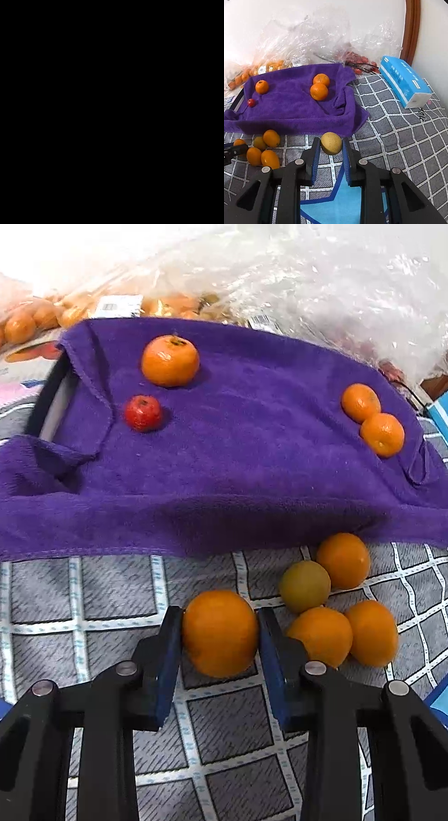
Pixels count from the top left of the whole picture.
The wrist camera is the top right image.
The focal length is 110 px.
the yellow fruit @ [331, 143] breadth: 2.2cm
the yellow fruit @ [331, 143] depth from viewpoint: 10.5cm
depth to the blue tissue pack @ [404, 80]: 20.1cm
